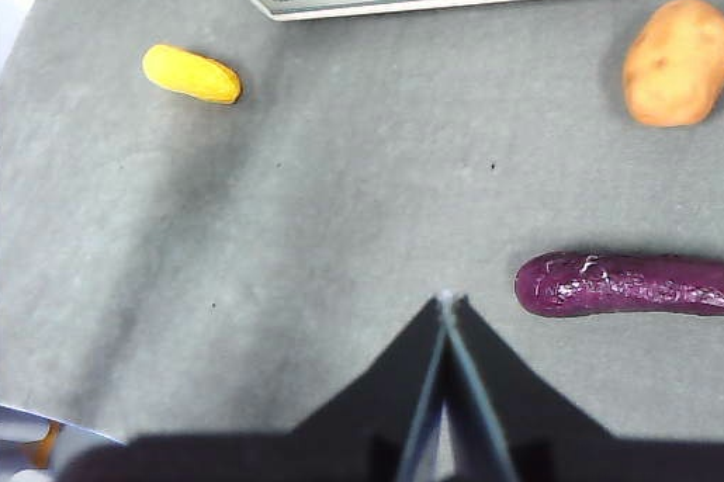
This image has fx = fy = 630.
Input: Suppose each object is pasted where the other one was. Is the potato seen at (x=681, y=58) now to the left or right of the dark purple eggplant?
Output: Left
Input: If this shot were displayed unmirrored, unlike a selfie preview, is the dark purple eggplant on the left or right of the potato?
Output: Left
